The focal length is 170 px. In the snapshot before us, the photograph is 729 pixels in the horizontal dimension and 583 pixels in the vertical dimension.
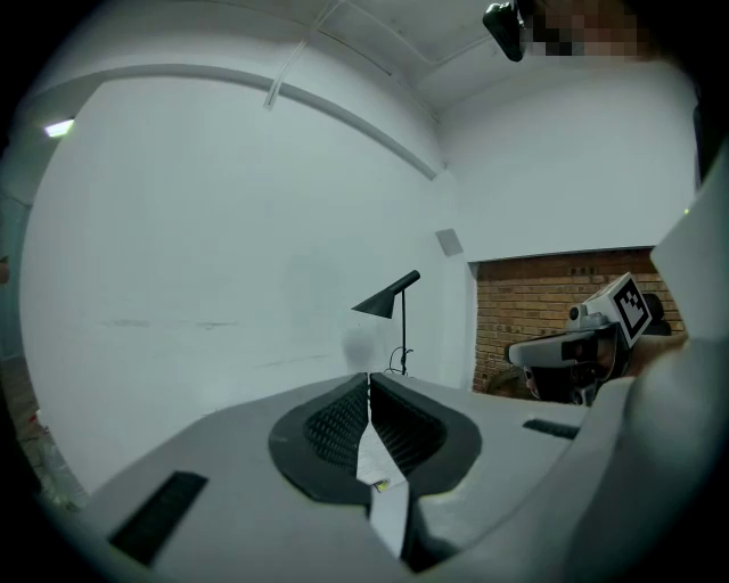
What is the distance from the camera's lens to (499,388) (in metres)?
1.015

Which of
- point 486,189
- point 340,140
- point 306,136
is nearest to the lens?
point 306,136

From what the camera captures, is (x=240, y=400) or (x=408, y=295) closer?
(x=240, y=400)

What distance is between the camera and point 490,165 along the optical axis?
1.002 m

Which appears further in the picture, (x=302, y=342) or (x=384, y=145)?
(x=384, y=145)

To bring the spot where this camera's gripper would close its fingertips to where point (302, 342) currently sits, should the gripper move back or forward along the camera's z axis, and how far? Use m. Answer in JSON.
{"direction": "forward", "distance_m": 0.515}

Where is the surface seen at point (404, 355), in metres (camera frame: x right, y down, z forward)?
(0.170, 0.278, 0.692)

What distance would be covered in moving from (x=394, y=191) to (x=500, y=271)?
1.004m

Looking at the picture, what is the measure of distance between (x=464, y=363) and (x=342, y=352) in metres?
1.033

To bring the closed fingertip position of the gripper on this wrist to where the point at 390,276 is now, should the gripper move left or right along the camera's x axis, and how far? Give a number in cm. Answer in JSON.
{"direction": "right", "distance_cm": 12.8}

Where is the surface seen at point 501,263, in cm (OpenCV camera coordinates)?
(106.5, -21.0, 112.6)

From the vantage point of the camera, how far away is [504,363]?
1065 millimetres

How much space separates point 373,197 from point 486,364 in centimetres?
150.0

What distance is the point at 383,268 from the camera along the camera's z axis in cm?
88.7

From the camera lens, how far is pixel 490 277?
1202 mm

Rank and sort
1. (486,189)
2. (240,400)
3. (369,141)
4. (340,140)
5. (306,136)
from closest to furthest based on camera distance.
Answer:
(240,400), (306,136), (340,140), (369,141), (486,189)

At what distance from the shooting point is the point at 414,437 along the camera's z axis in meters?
0.065

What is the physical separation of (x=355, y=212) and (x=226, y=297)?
0.658m

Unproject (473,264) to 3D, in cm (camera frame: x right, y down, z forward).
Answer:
(88.3, -21.0, 126.0)

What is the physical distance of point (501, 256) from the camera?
101.2 cm

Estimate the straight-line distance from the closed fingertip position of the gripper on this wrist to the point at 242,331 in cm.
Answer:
57.9

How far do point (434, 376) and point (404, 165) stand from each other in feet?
5.153

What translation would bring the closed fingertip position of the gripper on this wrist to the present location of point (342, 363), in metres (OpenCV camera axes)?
(-0.108, 0.272, 0.613)

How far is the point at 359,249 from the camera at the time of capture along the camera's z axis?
2.620 ft

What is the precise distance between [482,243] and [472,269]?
0.234 m

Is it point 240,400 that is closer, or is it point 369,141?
point 240,400

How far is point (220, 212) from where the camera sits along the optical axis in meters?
0.452
